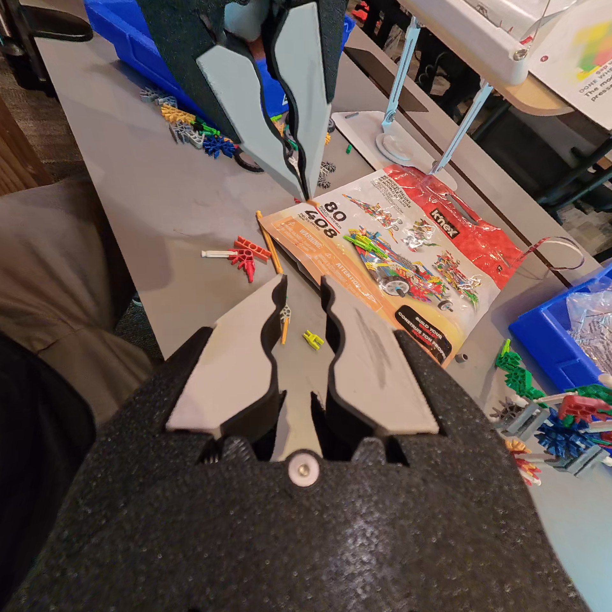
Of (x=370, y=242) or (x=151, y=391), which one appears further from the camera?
(x=370, y=242)

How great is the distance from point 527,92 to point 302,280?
0.315m

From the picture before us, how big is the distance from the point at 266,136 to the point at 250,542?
18.3cm

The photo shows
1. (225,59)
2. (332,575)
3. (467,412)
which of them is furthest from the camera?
(225,59)

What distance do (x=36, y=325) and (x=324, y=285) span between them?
1.050 ft

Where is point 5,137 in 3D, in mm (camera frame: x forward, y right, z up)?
(607, -709, 397)

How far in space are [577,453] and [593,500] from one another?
13.8cm

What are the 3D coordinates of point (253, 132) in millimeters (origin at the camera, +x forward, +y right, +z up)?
(154, -31, 104)

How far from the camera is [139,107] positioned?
0.313 metres

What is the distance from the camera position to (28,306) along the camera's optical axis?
0.264 m

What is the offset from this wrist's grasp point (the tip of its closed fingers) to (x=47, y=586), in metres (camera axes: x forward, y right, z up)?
(-0.112, -0.041, -0.059)

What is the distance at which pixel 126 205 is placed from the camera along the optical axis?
247mm

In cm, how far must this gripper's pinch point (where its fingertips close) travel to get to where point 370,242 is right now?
19.9

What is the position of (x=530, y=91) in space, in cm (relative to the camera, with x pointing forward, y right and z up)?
(27.4, 24.0, 22.9)

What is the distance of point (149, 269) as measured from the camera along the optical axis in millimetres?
225

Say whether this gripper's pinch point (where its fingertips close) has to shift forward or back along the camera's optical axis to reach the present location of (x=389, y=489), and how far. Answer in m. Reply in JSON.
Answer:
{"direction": "back", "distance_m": 0.104}

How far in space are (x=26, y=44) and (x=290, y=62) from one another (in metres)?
0.483

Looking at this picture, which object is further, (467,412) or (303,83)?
(303,83)

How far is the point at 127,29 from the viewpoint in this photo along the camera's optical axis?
290 millimetres

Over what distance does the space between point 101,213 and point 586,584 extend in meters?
0.658

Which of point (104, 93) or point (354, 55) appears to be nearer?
point (104, 93)

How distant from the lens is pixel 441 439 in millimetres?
61

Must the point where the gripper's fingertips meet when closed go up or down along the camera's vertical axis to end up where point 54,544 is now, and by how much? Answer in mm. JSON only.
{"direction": "down", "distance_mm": 56}

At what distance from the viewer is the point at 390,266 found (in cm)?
31.7

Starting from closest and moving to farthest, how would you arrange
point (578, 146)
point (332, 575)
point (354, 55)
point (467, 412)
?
1. point (332, 575)
2. point (467, 412)
3. point (354, 55)
4. point (578, 146)

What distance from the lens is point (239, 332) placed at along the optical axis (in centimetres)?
9.3

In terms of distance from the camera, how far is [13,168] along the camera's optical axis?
0.650 m
